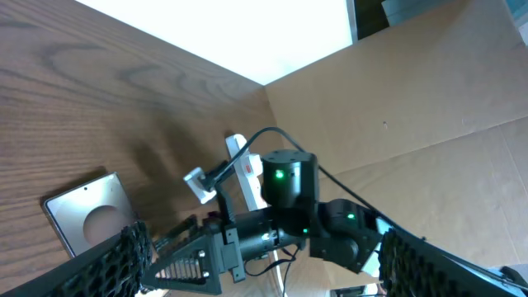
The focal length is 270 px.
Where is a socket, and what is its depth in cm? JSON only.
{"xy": [244, 169], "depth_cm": 60.3}
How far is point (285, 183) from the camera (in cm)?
31.1
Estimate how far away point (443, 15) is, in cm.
81.9
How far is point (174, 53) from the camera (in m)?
0.564
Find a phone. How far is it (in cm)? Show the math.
Pixel: (87, 216)
Endpoints: (56, 230), (126, 195)
Apparent span = √((126 - 56)² + (230 - 195)²) = 78 px
True span ≈ 8.7 cm
Distance = focal length × true span / apparent span = 270 × 8.7 / 78 = 30.1 cm
